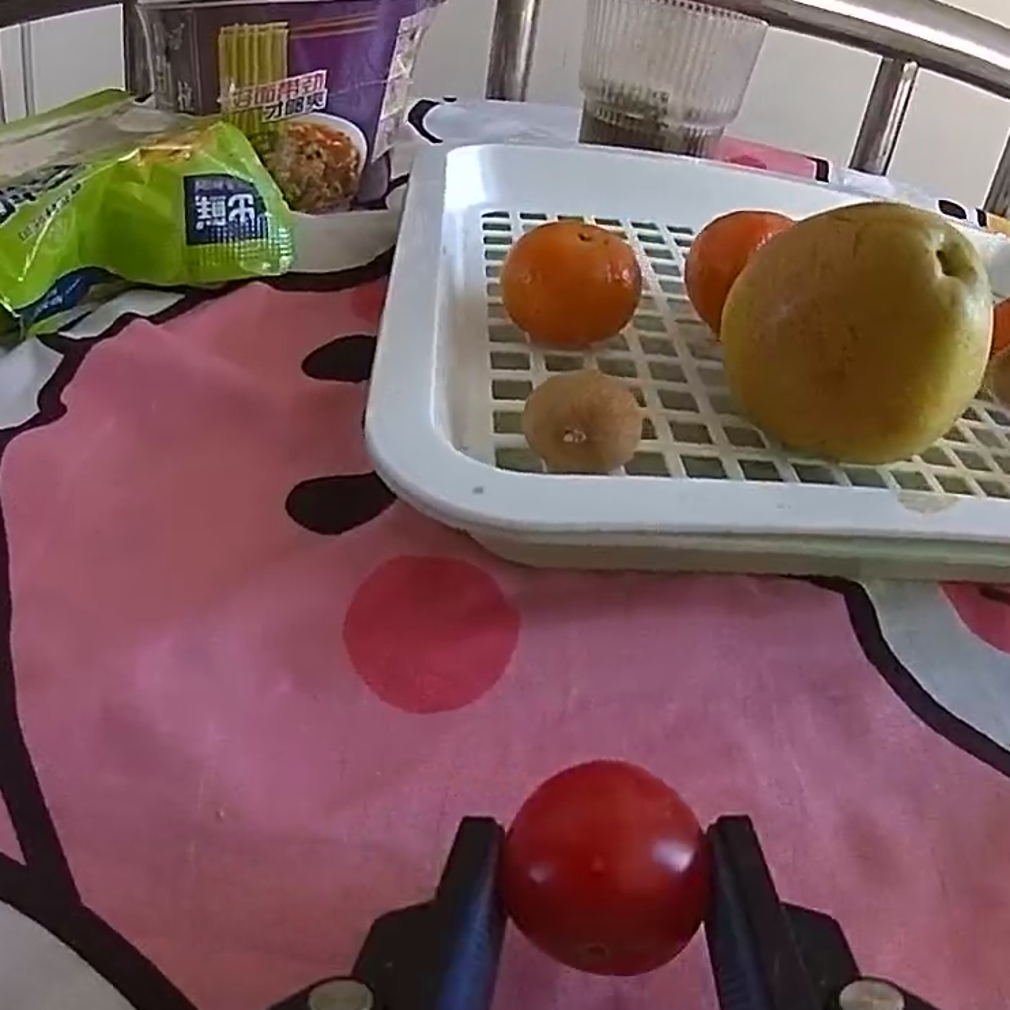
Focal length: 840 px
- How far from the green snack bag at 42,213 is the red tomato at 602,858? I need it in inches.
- 10 in
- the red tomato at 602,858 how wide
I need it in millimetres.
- 29 mm
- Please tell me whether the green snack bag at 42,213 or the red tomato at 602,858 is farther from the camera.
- the green snack bag
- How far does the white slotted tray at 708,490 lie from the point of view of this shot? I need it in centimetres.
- 16 cm
